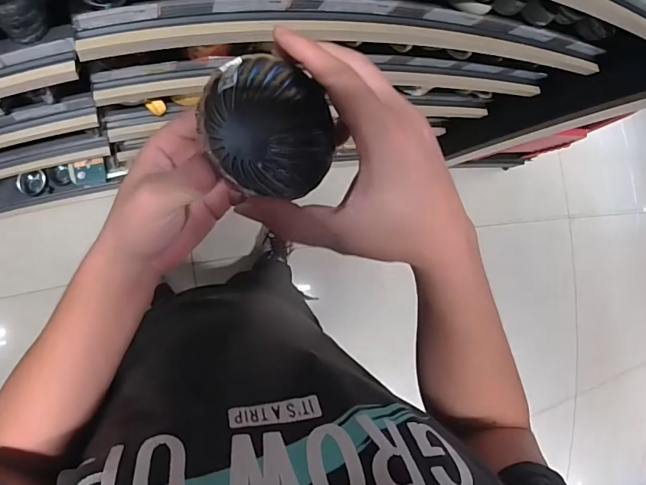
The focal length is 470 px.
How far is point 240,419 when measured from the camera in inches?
10.08

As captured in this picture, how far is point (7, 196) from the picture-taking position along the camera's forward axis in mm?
1050

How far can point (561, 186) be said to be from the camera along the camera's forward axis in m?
1.860

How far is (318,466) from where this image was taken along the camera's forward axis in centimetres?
22.9

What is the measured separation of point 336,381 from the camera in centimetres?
29.0

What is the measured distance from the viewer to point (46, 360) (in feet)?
0.980

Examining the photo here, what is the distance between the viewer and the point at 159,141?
0.300 meters

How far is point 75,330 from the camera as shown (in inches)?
11.84

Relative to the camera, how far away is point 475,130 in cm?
120.2

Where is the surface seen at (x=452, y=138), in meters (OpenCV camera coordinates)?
(0.373, -0.299, 1.283)

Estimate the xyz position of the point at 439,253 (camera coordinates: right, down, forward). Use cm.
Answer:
(7.0, 0.5, 27.9)
